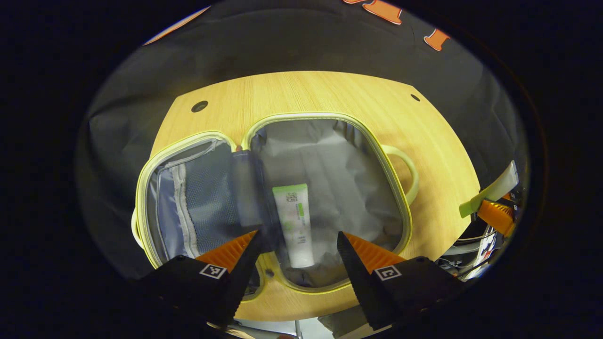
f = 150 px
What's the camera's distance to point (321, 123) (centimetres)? About 27.1 cm
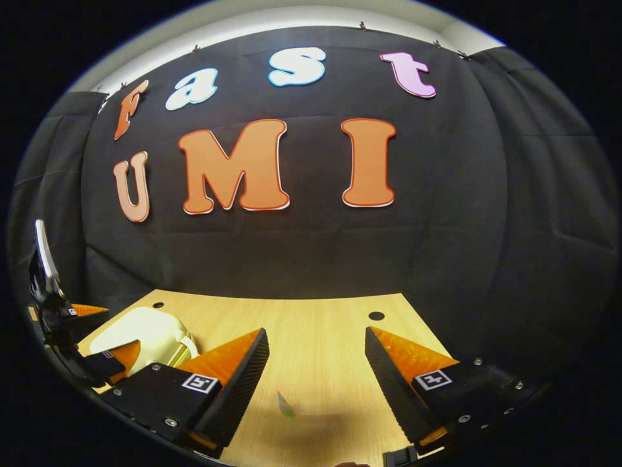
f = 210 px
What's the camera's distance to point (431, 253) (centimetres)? About 64.7 cm
